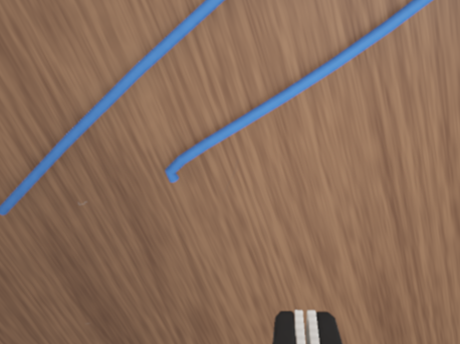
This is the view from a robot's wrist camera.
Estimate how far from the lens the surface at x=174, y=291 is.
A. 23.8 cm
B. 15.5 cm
A.
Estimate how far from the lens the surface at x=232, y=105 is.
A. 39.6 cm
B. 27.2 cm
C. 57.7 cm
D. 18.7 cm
D.
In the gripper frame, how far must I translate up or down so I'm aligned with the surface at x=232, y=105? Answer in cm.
1.3 cm up
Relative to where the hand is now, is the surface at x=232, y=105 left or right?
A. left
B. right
A.
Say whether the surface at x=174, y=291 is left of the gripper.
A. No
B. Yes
B.
